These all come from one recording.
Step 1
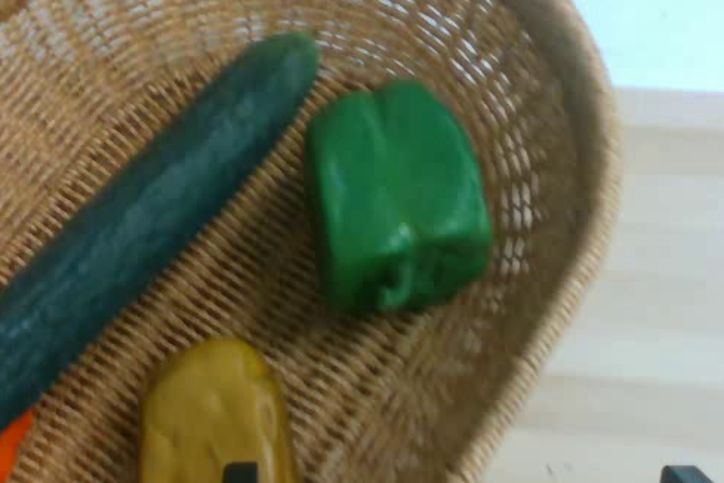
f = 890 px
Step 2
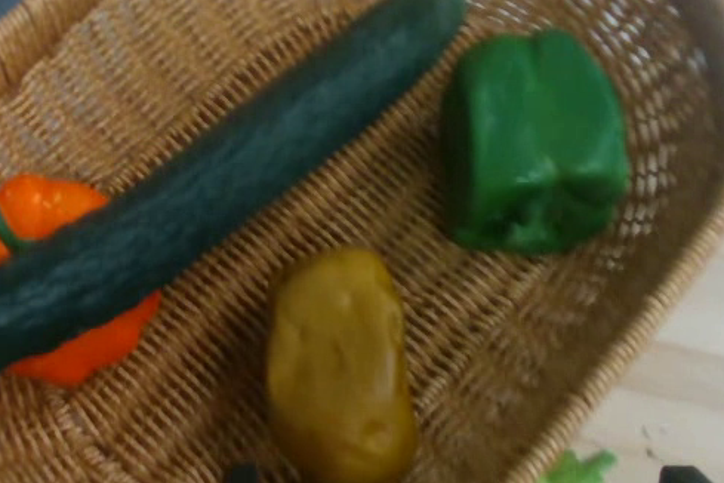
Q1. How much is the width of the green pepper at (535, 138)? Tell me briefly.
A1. The green pepper at (535, 138) is approximately 7.1 centimeters in width.

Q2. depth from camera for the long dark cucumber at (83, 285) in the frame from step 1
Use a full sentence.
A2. The long dark cucumber at (83, 285) in the frame from step 1 is at a depth of 31.1 centimeters.

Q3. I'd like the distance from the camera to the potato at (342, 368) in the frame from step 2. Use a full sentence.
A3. The photo places the potato at (342, 368) in the frame from step 2 at a depth of 31.6 centimeters.

